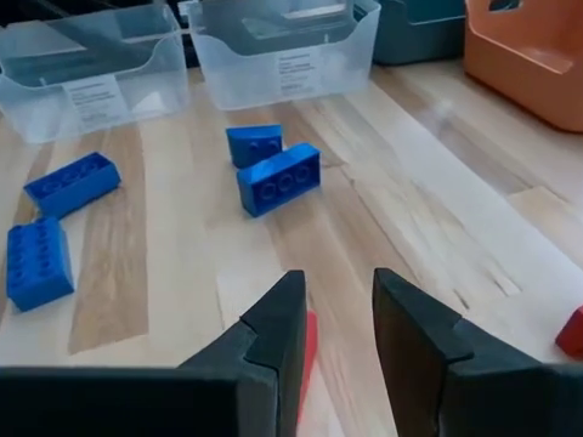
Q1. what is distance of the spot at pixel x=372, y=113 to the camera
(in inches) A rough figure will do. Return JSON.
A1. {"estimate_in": 16}

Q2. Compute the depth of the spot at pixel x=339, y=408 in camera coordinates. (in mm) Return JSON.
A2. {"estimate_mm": 191}

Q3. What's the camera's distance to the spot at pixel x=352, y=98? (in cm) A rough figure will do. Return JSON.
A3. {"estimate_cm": 43}

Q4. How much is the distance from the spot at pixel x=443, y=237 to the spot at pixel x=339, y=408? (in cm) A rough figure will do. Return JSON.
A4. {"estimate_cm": 14}

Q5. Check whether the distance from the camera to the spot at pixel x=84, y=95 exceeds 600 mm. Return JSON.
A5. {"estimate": false}

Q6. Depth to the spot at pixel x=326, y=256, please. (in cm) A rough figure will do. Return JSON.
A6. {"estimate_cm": 27}

